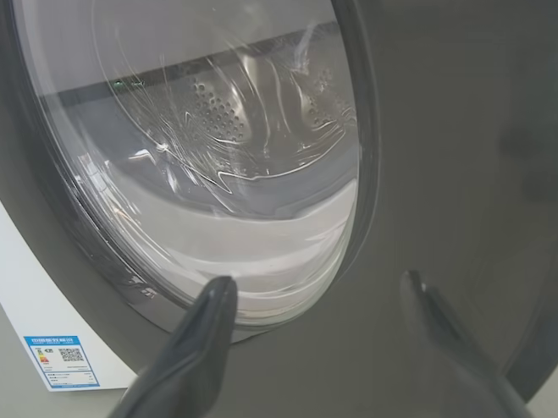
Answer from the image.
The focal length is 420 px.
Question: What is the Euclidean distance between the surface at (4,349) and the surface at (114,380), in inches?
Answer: 8.9

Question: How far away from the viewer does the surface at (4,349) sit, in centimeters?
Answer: 69.0

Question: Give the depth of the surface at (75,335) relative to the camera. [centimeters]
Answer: 54.2

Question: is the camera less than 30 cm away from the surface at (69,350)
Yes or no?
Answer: No

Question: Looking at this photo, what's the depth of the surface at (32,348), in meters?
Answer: 0.555

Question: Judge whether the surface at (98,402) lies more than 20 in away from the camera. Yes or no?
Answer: Yes

